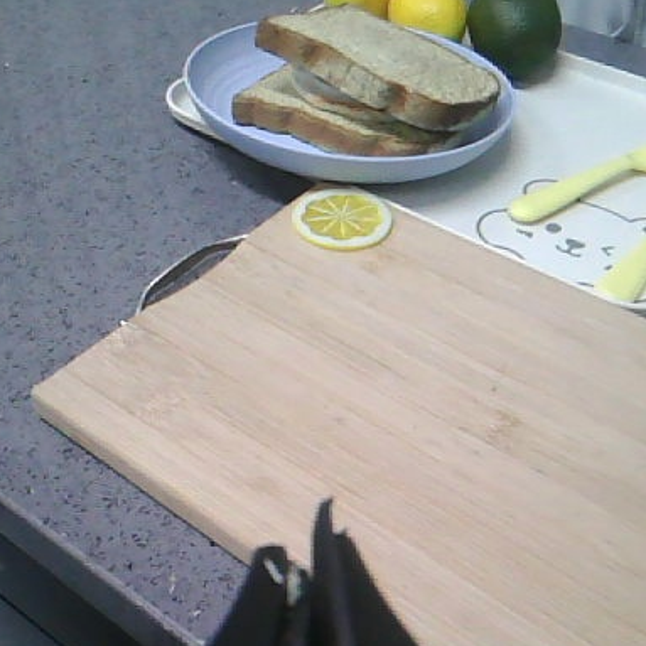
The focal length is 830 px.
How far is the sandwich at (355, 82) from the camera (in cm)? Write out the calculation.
True size ≈ 12.6 cm
Opposite edges: (285, 62), (477, 118)
Size in the image = sqrt((477 - 285)^2 + (118 - 62)^2) = 200 px
Depth = focal length * true size / size in the image = 830 * 12.6 / 200 = 52.3 cm
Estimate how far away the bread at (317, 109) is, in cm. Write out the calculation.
True size ≈ 13.9 cm
Opposite edges: (247, 89), (446, 148)
Size in the image = sqrt((446 - 247)^2 + (148 - 89)^2) = 208 px
Depth = focal length * true size / size in the image = 830 * 13.9 / 208 = 55.5 cm
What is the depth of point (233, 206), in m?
0.526
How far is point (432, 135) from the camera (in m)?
0.523
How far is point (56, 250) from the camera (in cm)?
48.9
